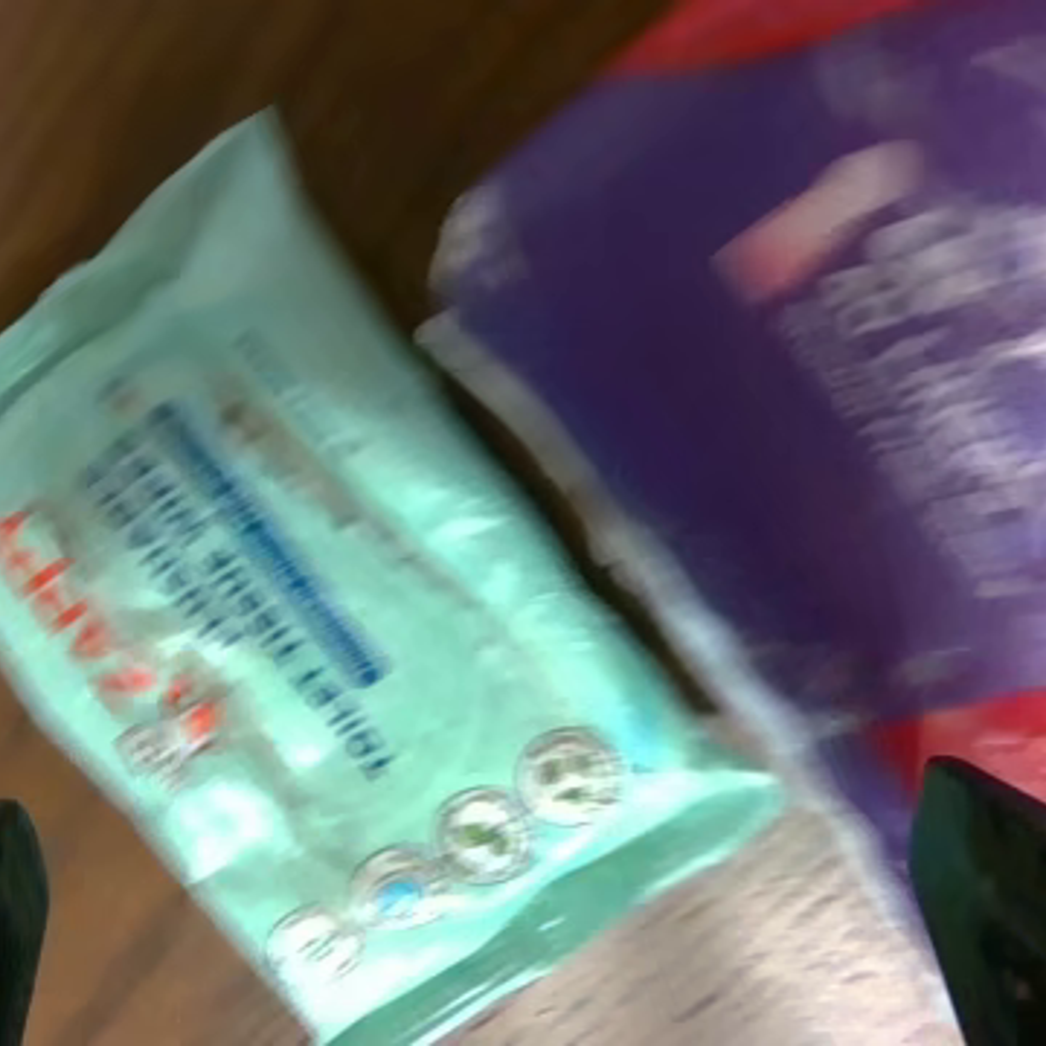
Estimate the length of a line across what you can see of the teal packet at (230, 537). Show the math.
Actual size ≈ 13.2 cm
Endpoints: (47, 294), (552, 964)
Apparent size = sqrt((552 - 47)^2 + (964 - 294)^2) = 839 px
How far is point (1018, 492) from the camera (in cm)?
9.0
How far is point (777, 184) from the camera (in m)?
0.089
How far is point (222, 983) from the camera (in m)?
0.182
